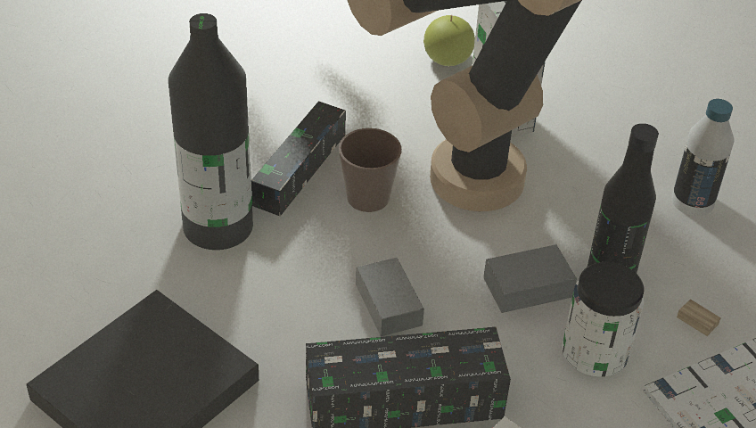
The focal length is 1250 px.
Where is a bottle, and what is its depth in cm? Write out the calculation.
Position in the image: (627, 204)
Opposite edges: (604, 192), (654, 203)
Size in the image = sqrt((654 - 604)**2 + (203 - 192)**2) = 51 px
Physical size ~ 5.8 cm
Distance = focal length * physical size / size in the image = 1250 * 5.8 / 51 = 142.2 cm
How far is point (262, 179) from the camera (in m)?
1.58
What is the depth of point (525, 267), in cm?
149.6
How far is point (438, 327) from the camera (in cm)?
146.9
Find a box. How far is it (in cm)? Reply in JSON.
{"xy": [145, 373], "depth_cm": 136.7}
